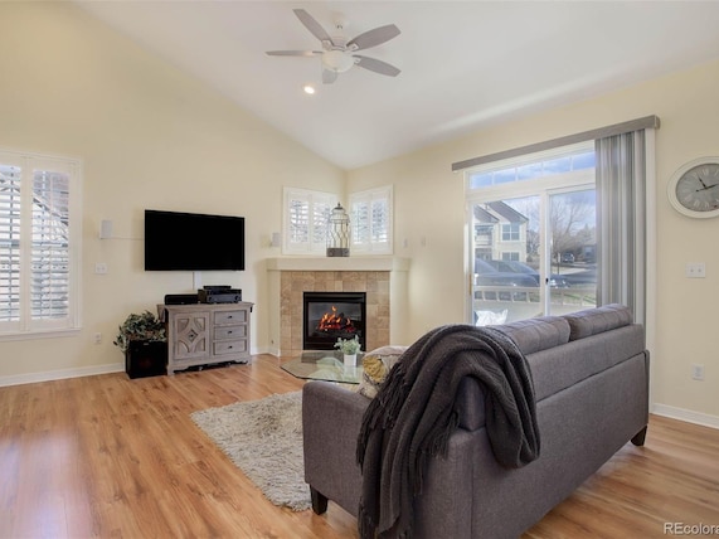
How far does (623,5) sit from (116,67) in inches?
191

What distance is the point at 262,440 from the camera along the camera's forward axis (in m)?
2.82

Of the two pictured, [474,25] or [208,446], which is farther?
[474,25]

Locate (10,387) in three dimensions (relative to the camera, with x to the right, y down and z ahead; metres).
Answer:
(-3.45, 1.16, 3.96)

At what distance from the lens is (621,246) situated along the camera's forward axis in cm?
361

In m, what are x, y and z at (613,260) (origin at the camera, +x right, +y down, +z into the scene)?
(2.17, -0.08, 3.65)

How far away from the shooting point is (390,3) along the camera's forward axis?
331 cm

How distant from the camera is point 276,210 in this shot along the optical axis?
5795mm

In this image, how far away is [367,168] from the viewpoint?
20.4 ft

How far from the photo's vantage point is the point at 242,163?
550 centimetres

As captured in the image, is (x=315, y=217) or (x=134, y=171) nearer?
(x=134, y=171)

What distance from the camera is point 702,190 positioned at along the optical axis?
326 centimetres

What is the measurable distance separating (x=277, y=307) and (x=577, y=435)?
13.5 feet

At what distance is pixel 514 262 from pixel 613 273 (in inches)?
41.1

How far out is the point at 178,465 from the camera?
8.13 feet

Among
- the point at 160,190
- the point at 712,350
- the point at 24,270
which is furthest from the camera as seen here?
the point at 160,190

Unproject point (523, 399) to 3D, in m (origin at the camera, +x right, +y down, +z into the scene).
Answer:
(0.58, 0.46, 1.49)

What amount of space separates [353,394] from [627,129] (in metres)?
3.34

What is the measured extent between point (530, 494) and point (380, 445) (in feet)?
2.34

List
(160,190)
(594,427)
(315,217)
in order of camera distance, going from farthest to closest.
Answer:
(315,217), (160,190), (594,427)

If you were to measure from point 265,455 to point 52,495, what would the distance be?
1.13 meters

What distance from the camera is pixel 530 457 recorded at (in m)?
1.52
